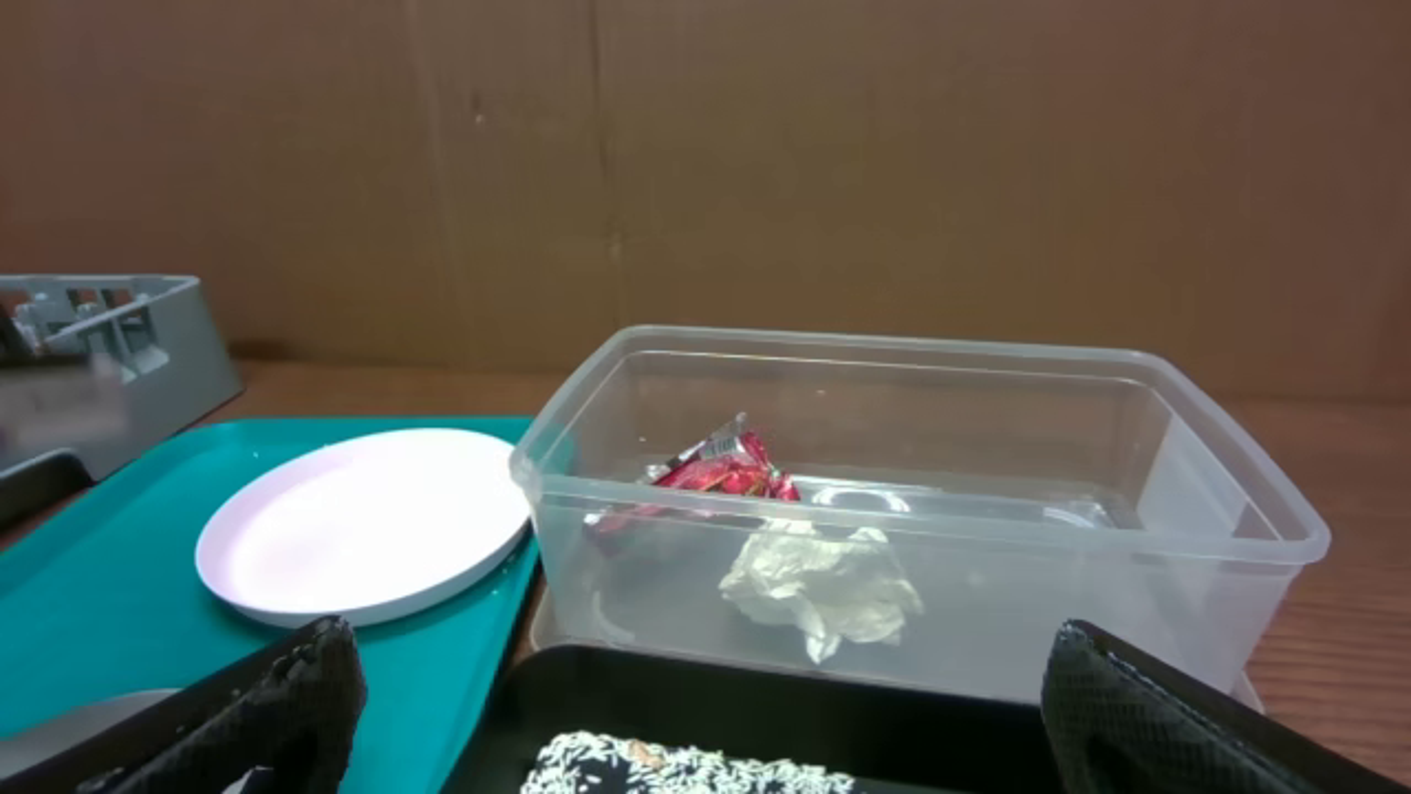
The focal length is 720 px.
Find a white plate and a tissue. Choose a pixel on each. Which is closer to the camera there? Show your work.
White plate: at (380, 521), depth ~ 43.2 cm
Tissue: at (825, 585), depth ~ 29.6 cm
Compare the depths: 29.6 < 43.2
Answer: tissue
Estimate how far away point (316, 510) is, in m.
0.441
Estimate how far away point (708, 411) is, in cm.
46.0
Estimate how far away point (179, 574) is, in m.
0.398
